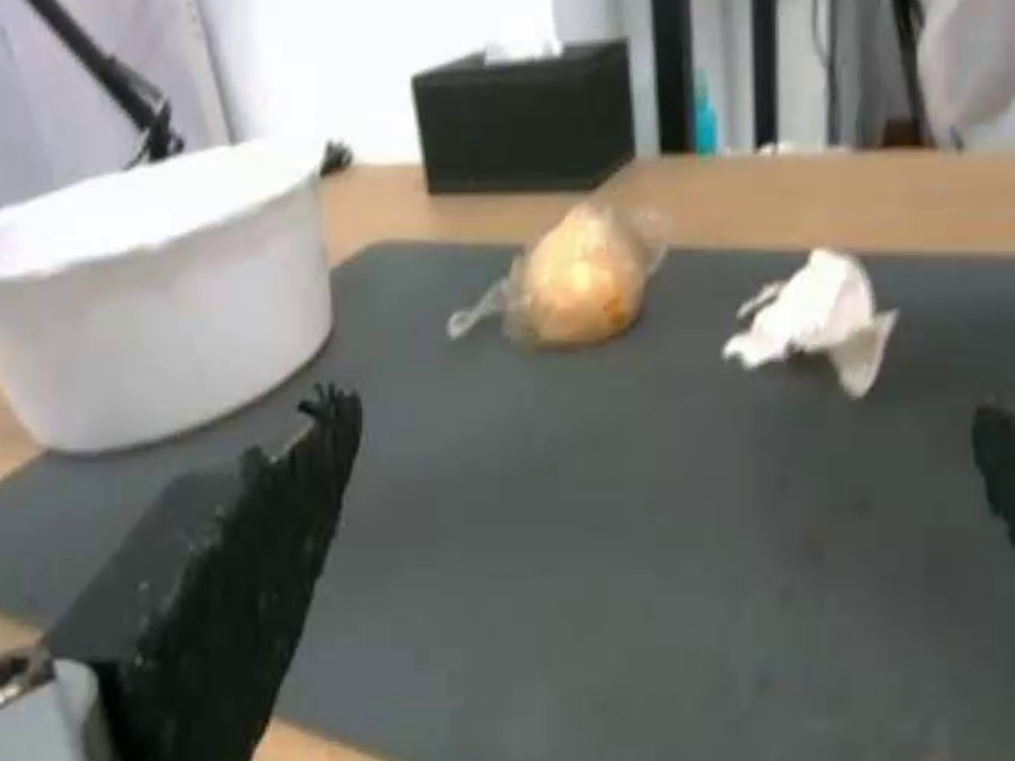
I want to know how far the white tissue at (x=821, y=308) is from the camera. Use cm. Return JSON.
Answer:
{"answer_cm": 41.8}
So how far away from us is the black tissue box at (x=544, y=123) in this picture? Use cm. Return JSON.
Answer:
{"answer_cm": 73.4}
